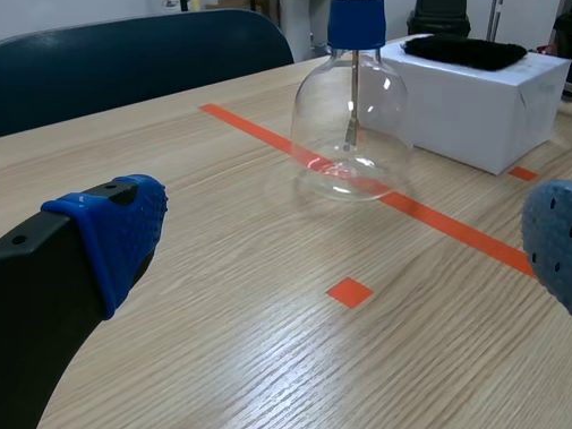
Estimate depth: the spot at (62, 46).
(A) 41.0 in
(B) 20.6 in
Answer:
(B)
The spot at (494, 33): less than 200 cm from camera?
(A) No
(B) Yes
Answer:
(A)
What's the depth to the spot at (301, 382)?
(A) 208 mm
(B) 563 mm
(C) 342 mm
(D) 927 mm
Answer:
(A)
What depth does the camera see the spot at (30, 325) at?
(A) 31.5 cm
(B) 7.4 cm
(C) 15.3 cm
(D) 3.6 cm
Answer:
(B)
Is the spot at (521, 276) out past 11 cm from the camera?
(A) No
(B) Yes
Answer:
(B)
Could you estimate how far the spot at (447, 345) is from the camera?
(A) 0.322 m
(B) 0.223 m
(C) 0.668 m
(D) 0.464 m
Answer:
(B)
